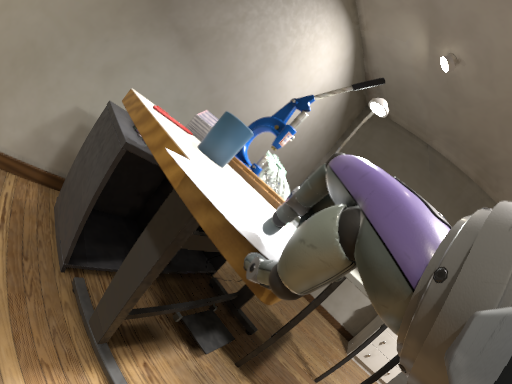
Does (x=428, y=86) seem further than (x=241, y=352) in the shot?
Yes

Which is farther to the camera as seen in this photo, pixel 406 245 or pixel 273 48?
pixel 273 48

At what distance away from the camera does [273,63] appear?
1.40 meters

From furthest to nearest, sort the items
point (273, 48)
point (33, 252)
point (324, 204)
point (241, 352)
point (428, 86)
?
1. point (428, 86)
2. point (273, 48)
3. point (241, 352)
4. point (33, 252)
5. point (324, 204)

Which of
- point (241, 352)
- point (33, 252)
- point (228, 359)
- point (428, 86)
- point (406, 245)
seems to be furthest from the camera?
point (428, 86)

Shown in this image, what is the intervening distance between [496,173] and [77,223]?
3.49 meters

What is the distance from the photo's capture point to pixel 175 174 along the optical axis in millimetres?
263

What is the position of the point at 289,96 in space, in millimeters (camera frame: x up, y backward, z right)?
(807, -1741, 283)

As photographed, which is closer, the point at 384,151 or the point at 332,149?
the point at 384,151

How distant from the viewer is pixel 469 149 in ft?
5.48

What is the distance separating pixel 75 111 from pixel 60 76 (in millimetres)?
201

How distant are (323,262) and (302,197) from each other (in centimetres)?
7.0

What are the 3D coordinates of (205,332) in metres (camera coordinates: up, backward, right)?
(-0.656, -0.872, -0.236)

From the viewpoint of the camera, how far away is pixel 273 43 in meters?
1.28

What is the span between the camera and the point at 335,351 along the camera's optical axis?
1695 millimetres

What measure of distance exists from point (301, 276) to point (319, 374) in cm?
178.3

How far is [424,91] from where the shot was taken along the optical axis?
5.604 feet

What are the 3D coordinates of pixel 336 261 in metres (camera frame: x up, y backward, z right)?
(-0.026, -0.078, 0.031)

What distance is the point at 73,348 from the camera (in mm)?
411

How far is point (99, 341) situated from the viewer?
1.510ft

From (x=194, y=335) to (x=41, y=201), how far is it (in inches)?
39.36

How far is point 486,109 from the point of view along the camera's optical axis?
1.12 m

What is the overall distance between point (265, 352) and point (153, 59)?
178.2 centimetres
